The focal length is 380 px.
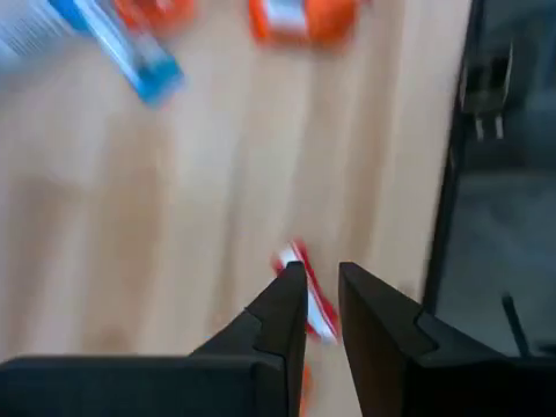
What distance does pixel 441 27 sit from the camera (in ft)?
1.080

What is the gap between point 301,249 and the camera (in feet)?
0.972

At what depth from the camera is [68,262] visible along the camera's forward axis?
0.247 metres

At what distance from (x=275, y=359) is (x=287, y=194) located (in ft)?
0.784

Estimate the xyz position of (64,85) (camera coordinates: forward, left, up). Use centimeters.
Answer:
(24.1, 13.5, 7.8)

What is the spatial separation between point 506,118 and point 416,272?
0.151 metres

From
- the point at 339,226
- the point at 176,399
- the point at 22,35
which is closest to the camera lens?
the point at 176,399

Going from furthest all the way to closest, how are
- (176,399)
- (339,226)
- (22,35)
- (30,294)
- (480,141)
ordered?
(480,141) → (339,226) → (30,294) → (22,35) → (176,399)

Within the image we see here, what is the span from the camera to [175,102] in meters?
0.262

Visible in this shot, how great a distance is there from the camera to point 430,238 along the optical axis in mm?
338

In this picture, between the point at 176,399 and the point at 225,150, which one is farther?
the point at 225,150

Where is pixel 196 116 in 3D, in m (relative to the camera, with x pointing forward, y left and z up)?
(0.267, 0.057, 0.065)

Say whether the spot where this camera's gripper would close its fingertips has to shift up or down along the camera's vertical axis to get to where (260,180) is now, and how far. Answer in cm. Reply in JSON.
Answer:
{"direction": "up", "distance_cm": 4.1}

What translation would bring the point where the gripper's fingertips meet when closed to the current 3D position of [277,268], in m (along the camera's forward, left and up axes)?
(0.185, 0.014, -0.027)

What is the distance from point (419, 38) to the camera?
0.322 metres

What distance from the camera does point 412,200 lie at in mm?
329

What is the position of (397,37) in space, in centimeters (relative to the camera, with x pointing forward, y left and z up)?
(31.6, -10.2, 14.5)

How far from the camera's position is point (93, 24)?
9.31 inches

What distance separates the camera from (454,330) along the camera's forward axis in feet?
0.210

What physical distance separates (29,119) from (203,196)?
11.6cm

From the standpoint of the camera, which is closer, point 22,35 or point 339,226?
point 22,35

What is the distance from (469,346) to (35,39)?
0.269m

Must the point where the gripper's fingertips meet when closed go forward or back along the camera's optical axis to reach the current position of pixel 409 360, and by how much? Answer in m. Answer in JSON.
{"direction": "back", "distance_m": 0.051}

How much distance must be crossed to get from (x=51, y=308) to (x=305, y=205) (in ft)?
0.619

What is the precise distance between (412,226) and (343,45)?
0.165m

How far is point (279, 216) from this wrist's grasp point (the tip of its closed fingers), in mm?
183

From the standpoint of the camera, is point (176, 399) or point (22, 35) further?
point (22, 35)
